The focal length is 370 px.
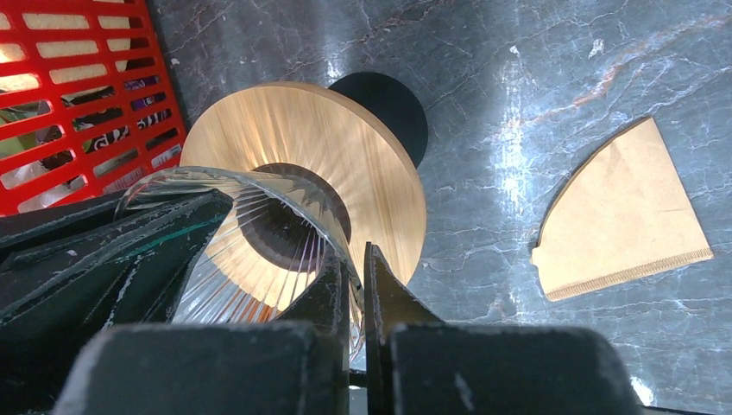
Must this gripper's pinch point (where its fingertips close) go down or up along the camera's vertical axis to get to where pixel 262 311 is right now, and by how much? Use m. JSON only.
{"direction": "down", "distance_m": 0.036}

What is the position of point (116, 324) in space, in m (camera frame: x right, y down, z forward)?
(-0.086, 0.041, 0.129)

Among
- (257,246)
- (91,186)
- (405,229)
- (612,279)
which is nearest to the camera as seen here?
(405,229)

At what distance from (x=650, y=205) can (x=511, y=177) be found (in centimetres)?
9.5

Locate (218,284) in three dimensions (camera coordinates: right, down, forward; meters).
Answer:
(-0.072, 0.037, 0.183)

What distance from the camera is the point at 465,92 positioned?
0.26 metres

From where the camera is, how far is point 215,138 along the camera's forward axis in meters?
0.16

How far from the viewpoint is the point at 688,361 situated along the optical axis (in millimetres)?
310

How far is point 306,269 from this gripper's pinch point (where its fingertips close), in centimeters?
5.1

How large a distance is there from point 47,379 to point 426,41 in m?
0.26

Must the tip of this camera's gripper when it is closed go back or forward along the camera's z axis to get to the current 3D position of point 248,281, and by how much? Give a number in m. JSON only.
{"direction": "forward", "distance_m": 0.041}

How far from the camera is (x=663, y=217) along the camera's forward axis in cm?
26.0

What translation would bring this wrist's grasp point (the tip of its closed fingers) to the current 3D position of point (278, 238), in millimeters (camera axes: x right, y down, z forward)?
(-42, -2, 41)

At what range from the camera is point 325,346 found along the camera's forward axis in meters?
0.04

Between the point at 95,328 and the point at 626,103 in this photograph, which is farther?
the point at 626,103

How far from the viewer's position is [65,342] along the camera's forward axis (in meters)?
0.12

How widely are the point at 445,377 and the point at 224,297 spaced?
17.3cm

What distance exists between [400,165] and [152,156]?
226mm

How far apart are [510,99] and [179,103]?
0.899 ft

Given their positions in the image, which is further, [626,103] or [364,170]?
[626,103]

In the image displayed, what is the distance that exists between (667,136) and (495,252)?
0.14 meters

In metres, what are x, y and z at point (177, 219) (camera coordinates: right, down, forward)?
(-0.067, 0.004, 0.132)

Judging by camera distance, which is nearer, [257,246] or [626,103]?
[257,246]

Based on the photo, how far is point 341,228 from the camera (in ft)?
0.52

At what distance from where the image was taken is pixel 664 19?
0.21 meters

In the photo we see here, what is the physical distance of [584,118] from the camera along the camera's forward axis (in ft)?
0.81

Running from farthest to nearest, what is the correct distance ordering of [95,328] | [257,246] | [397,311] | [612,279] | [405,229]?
[612,279]
[257,246]
[405,229]
[95,328]
[397,311]
